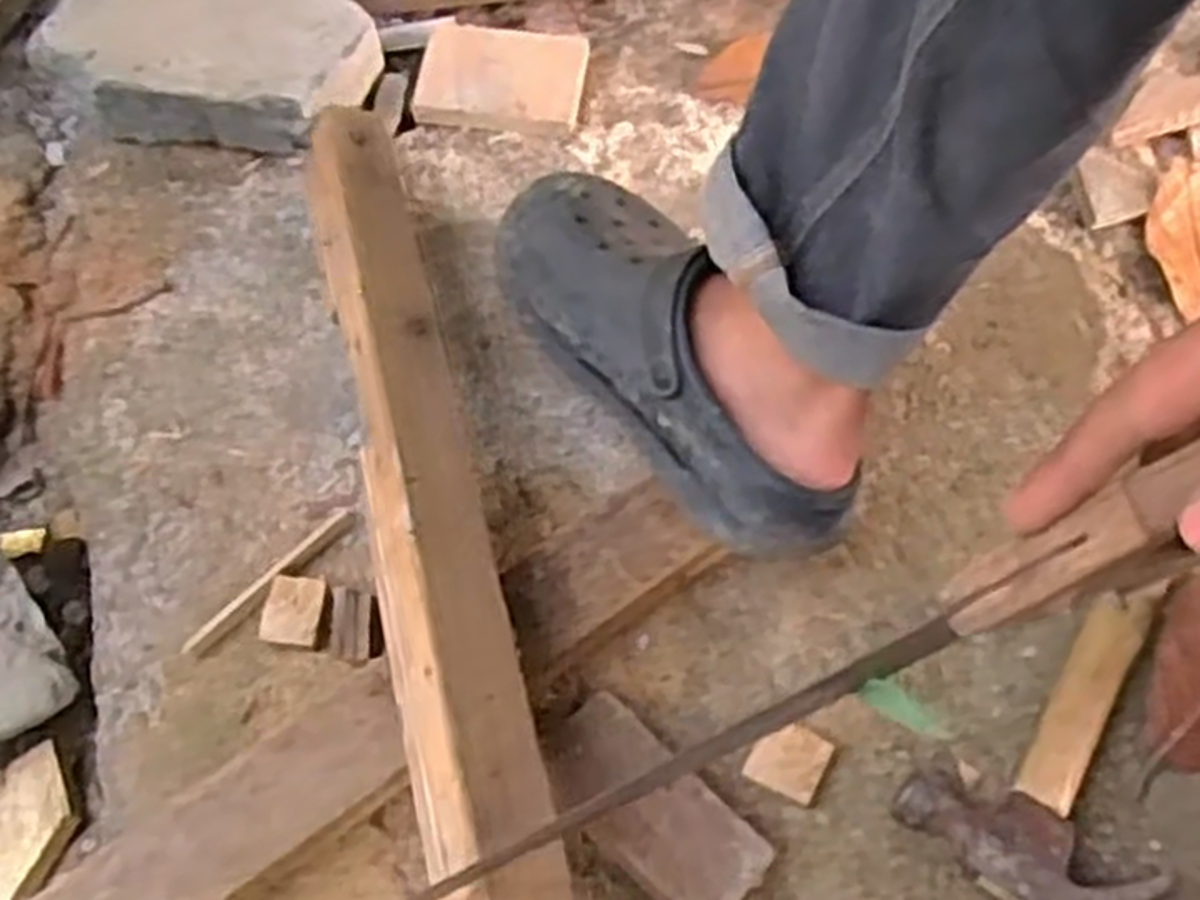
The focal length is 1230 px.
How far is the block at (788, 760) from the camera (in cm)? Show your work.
Endpoints: (751, 749), (822, 785)
Physical size ≈ 4.1 cm
Size in pixels = sqrt((822 - 751)^2 + (785 - 749)^2) = 80 px
Depth = focal length * physical size / size in pixels = 1230 * 4.1 / 80 = 63.0 cm
